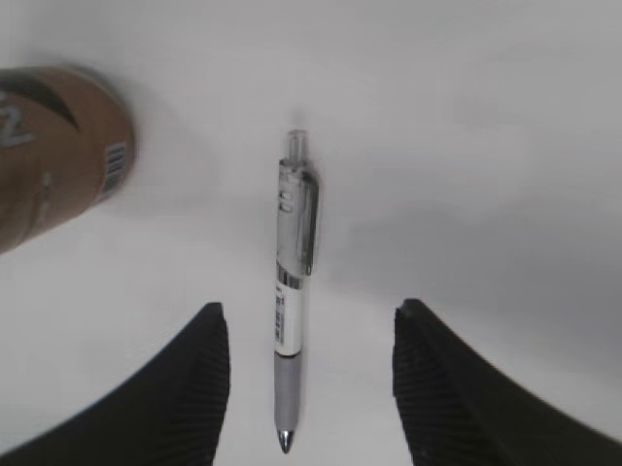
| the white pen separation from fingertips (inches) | 2.8 |
